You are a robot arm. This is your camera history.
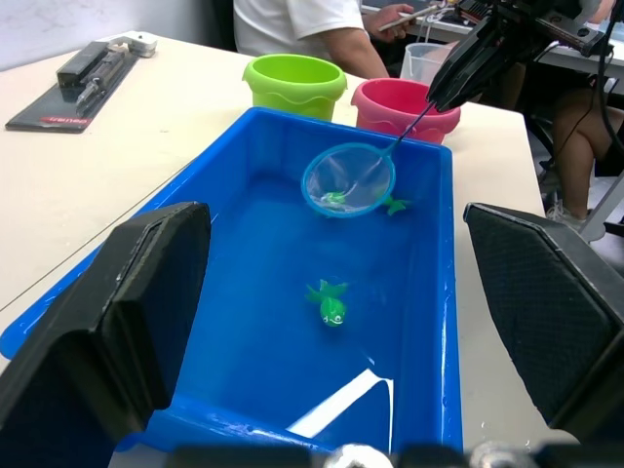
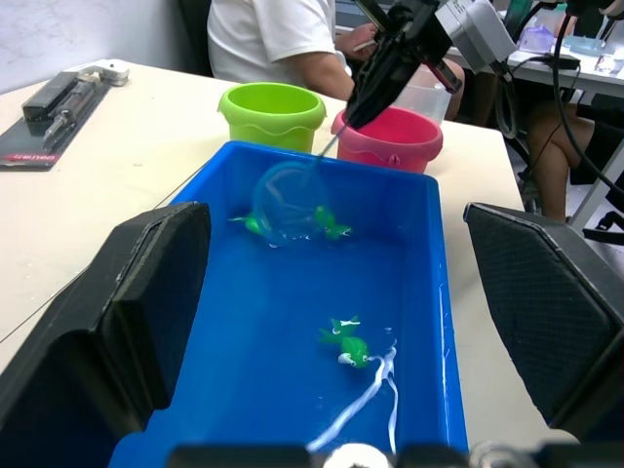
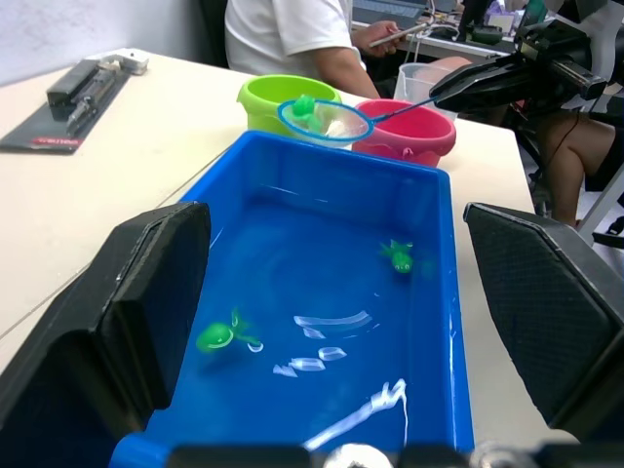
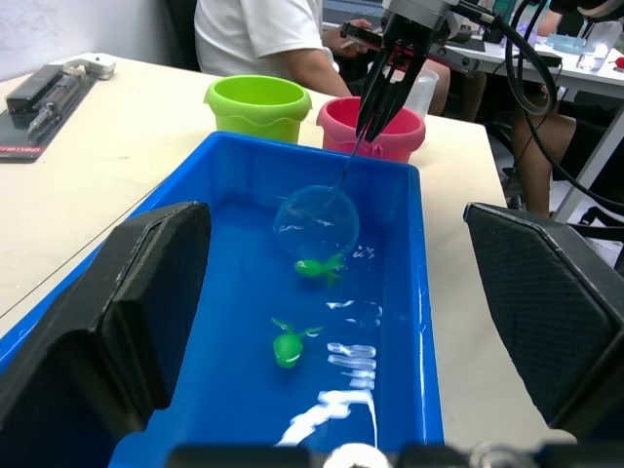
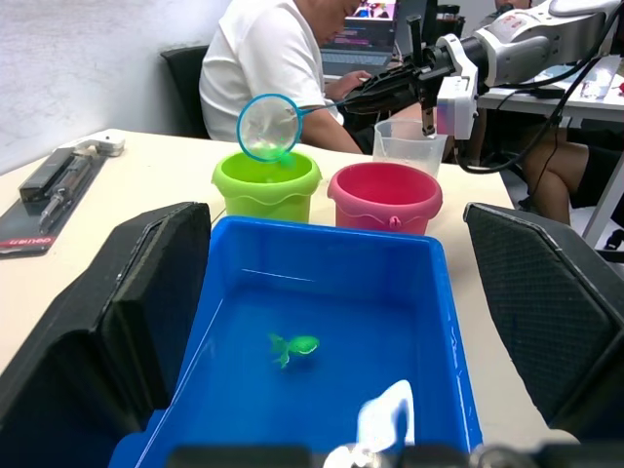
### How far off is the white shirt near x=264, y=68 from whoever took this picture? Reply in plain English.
Depth: 0.84 meters.

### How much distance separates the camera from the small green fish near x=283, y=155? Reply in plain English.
The camera is 0.42 meters from the small green fish near x=283, y=155.

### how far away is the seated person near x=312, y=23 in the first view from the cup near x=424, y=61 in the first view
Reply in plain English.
I'd say 0.48 meters.

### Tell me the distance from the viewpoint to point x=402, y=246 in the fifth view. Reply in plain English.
The camera is 0.32 meters from point x=402, y=246 in the fifth view.

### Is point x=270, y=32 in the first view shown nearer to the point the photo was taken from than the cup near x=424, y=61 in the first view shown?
no

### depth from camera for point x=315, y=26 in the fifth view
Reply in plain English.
0.95 meters or so.

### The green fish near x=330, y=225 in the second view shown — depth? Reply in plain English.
I'd say 0.35 meters.

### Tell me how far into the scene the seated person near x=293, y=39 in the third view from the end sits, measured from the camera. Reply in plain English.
Somewhere near 0.85 meters.

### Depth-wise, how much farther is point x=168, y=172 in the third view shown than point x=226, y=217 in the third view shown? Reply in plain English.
by 0.10 meters

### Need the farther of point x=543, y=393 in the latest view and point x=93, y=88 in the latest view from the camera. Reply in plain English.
My answer is point x=93, y=88 in the latest view.

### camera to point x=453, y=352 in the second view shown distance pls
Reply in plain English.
The depth is 0.19 meters.

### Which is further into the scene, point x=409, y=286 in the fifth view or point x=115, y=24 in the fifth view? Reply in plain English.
point x=115, y=24 in the fifth view

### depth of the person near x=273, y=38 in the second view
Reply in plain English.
I'd say 0.84 meters.

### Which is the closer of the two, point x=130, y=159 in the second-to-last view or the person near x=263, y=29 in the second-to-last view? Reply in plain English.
It looks like point x=130, y=159 in the second-to-last view is nearer.

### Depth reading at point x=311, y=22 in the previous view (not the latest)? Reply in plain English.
Its depth is about 0.85 meters.

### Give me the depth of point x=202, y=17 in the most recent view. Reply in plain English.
It's 1.06 meters away.

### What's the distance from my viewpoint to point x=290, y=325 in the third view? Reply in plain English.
Estimated at 0.27 meters.

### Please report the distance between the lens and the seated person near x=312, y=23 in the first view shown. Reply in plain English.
The depth is 0.84 meters.

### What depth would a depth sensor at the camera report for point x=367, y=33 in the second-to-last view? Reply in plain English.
The depth is 0.34 meters.

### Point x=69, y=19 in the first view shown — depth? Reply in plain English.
That's 0.66 meters.

